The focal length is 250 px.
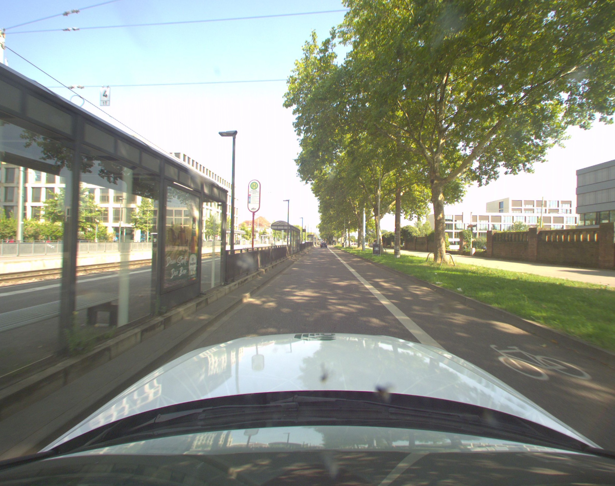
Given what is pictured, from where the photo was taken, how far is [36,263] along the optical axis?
12.0 m

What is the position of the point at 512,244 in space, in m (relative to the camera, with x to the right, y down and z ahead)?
(16.83, 0.07, 20.25)

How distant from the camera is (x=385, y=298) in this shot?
262 inches

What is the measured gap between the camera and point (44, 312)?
411cm

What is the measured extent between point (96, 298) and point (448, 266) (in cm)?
1463

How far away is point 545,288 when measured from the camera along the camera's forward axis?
23.5ft

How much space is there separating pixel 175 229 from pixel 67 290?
3384mm

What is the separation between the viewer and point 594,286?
321 inches

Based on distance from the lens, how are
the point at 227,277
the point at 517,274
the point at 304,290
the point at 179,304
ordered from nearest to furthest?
the point at 179,304
the point at 227,277
the point at 304,290
the point at 517,274

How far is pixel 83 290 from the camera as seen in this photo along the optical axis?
225 inches

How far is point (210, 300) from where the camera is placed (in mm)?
5711

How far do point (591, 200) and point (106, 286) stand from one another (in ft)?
230

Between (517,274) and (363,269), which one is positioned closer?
(517,274)

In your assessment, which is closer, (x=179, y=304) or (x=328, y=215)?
(x=179, y=304)

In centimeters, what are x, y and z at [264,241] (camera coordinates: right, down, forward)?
(-1323, -55, 7722)

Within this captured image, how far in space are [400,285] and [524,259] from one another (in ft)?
55.2

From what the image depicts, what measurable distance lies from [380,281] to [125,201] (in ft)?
183

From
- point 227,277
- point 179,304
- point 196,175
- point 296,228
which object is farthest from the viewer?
point 296,228

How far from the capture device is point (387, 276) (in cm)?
1104

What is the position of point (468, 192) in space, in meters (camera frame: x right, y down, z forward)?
(17.29, -5.41, 26.51)

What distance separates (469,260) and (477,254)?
18.7 ft

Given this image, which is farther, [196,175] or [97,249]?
[97,249]

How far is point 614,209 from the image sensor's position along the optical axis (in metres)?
42.0
